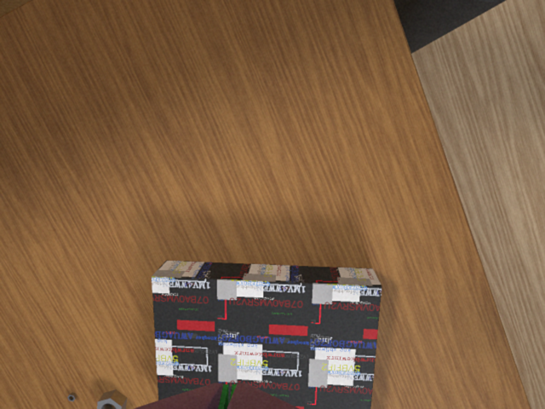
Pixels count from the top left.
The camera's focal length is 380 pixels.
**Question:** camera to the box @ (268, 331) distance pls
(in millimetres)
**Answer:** ~417mm

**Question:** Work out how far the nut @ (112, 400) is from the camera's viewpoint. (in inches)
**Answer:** ~19.2in

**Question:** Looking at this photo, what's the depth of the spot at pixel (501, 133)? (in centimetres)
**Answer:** ~111.0cm

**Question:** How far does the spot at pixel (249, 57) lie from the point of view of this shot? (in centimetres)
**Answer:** ~40.2cm

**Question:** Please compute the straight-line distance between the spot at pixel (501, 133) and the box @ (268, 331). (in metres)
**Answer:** ~1.033m

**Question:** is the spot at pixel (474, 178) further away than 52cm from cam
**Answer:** yes

